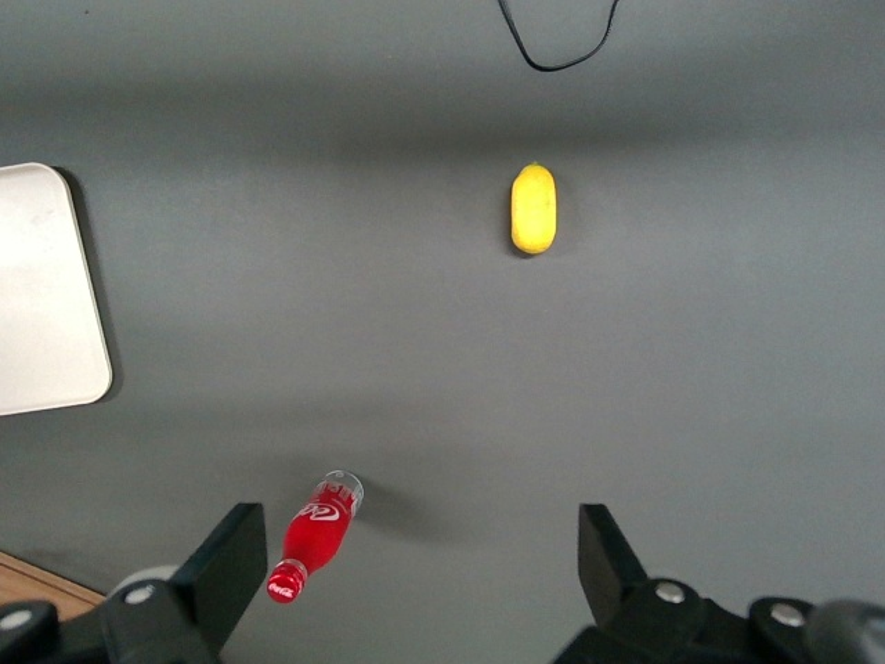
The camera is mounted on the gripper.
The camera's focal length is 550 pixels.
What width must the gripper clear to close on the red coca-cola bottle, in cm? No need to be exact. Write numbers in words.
five centimetres
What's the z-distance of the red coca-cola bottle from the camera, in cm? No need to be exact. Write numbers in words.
forty-eight centimetres
